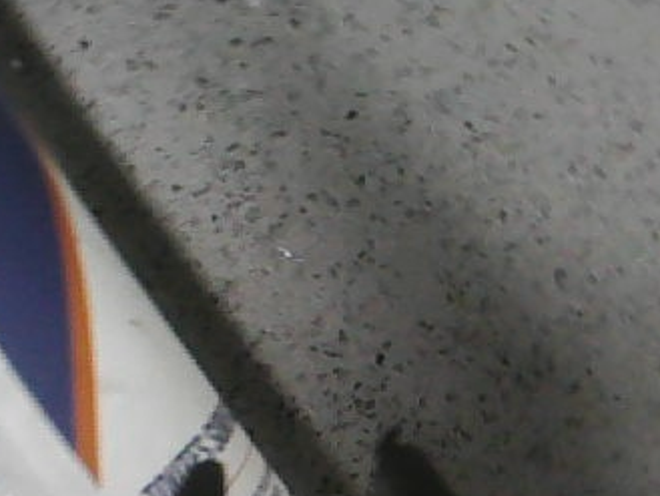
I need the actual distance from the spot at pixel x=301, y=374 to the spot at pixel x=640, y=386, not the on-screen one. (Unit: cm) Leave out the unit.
8.7

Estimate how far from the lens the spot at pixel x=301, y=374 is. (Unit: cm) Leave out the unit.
23.9

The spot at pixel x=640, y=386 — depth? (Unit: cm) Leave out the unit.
25.5

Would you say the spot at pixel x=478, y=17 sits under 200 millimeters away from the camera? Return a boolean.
false

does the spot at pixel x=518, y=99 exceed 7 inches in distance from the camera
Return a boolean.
true

